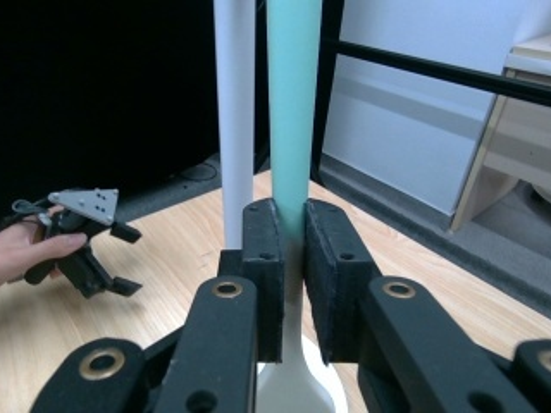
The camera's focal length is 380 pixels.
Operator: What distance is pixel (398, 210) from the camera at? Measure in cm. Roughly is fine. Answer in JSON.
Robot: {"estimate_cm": 175}
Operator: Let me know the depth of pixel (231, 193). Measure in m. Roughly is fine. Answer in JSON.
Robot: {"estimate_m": 0.22}
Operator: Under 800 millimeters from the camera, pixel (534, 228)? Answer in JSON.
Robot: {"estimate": false}
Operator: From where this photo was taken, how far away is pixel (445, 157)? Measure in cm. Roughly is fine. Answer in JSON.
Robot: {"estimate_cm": 153}
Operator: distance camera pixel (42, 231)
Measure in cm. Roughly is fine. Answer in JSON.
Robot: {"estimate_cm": 43}
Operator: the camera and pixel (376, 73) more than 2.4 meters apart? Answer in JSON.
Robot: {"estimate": false}
